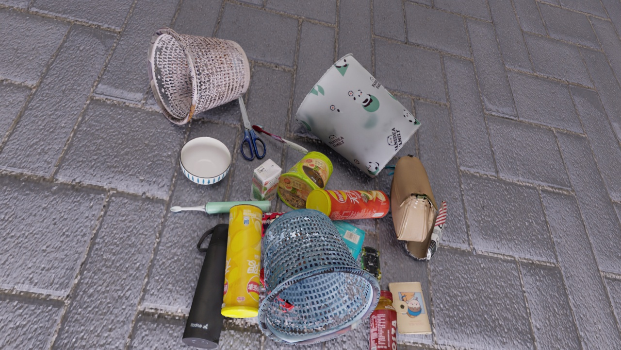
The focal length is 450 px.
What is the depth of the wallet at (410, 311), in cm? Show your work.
Opposite edges: (405, 282), (416, 334)
Actual size parallel to the image plane ≈ 11.9 cm
Apparent size = √((416 − 405)² + (334 − 282)²) = 53 px
Distance from the camera = focal length × actual size / apparent size = 450 × 11.9 / 53 = 101.0 cm
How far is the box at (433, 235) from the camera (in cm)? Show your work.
Opposite edges: (447, 205), (405, 250)
Actual size parallel to the image plane ≈ 15.0 cm
Apparent size = √((447 − 405)² + (250 − 205)²) = 62 px
Distance from the camera = focal length × actual size / apparent size = 450 × 15.0 / 62 = 108.9 cm
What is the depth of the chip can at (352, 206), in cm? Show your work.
Opposite edges: (306, 204), (389, 206)
Actual size parallel to the image plane ≈ 19.3 cm
Apparent size = √((389 − 306)² + (206 − 204)²) = 83 px
Distance from the camera = focal length × actual size / apparent size = 450 × 19.3 / 83 = 104.6 cm
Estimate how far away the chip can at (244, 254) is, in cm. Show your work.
Opposite edges: (248, 204), (239, 318)
Actual size parallel to the image plane ≈ 22.4 cm
Apparent size = √((248 − 239)² + (318 − 204)²) = 114 px
Distance from the camera = focal length × actual size / apparent size = 450 × 22.4 / 114 = 88.4 cm
